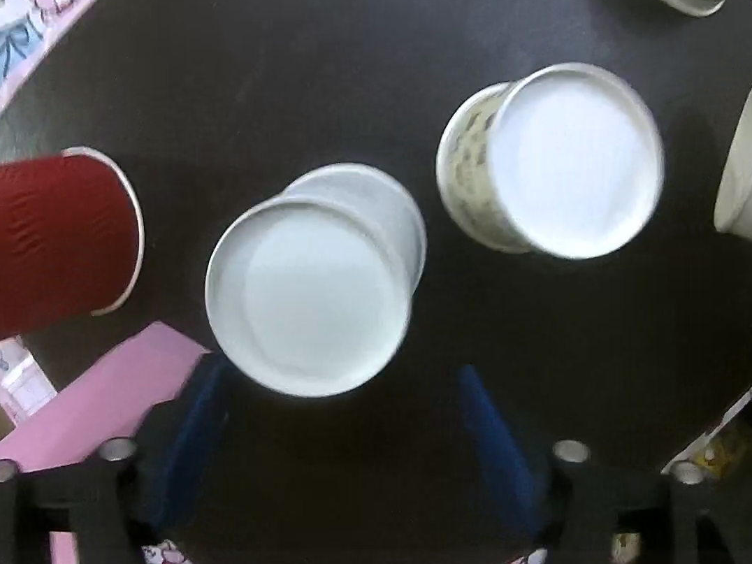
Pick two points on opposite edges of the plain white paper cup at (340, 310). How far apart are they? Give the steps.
Physical size ≈ 5.1 cm
Edge pixels: (270, 198), (379, 373)
Size in the image = √((379 - 270)² + (373 - 198)²) = 206 px
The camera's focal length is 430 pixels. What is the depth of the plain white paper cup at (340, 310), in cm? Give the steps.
Depth = focal length · physical size / size in the image = 430 · 5.1 / 206 = 10.6 cm
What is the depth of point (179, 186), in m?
0.19
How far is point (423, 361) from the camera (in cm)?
19.0
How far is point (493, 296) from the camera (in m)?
0.18
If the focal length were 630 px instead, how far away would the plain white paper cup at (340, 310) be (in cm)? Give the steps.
Depth = focal length · physical size / size in the image = 630 · 5.1 / 206 = 15.6 cm
